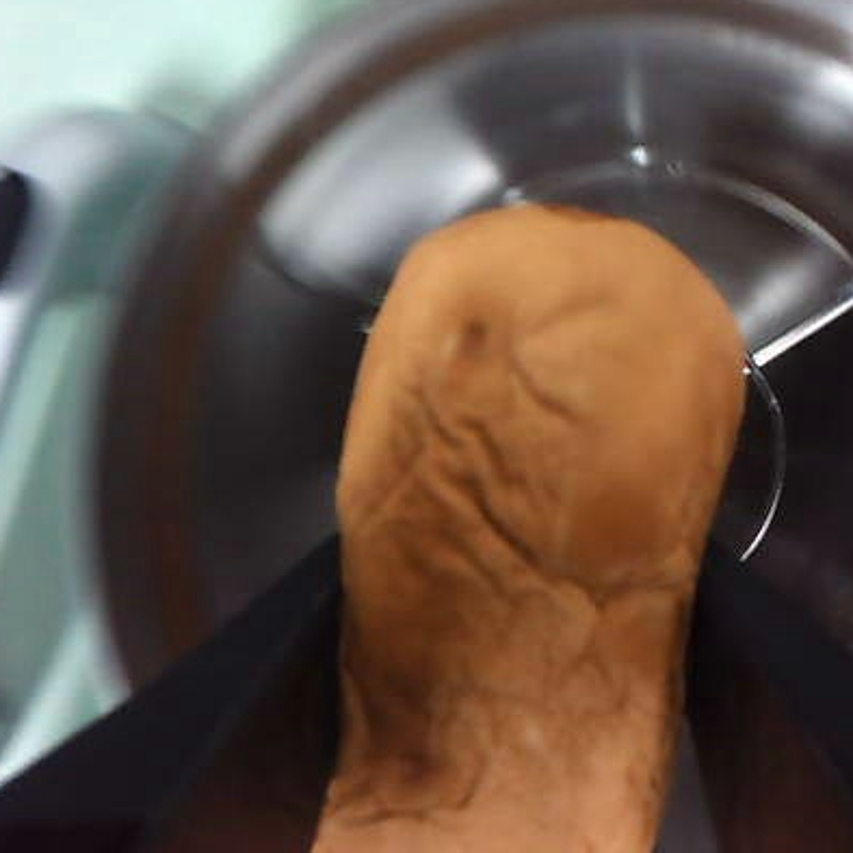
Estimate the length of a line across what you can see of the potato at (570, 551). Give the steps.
Physical size ≈ 4.0 cm
Edge pixels: (338, 513), (699, 573)
Size in the image = √((699 − 338)² + (573 − 513)²) = 366 px
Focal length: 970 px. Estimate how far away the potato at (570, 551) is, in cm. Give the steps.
Depth = focal length × physical size / size in the image = 970 × 4.0 / 366 = 10.6 cm
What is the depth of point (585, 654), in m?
0.104
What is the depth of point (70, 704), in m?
0.219
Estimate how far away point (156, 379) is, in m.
0.148
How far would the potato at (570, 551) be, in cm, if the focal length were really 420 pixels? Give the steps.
Depth = focal length × physical size / size in the image = 420 × 4.0 / 366 = 4.6 cm
